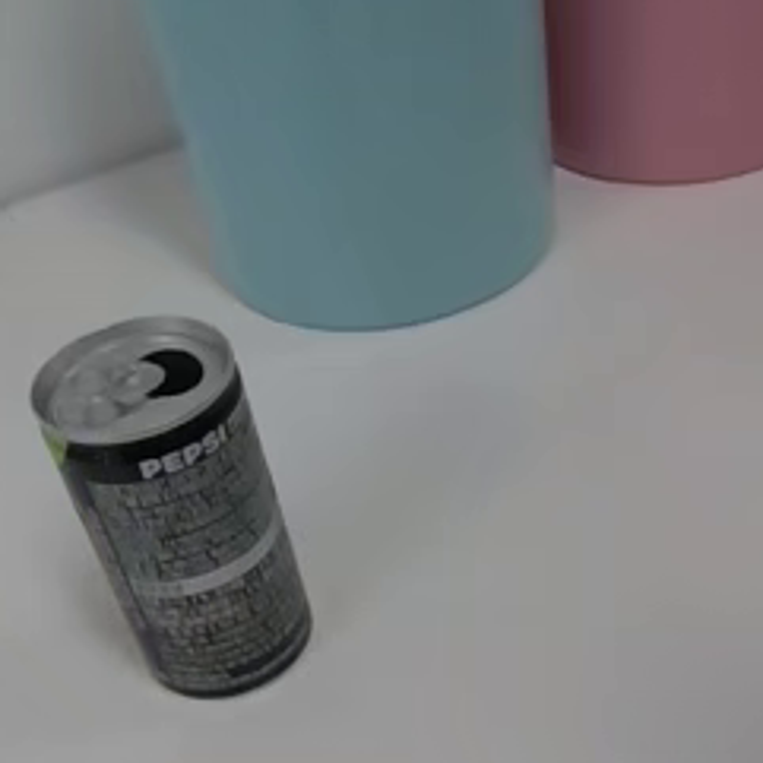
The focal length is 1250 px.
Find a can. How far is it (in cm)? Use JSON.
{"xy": [159, 444], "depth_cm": 30.8}
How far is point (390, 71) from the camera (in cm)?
43.6
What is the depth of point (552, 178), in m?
0.540
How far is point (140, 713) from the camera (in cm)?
36.8
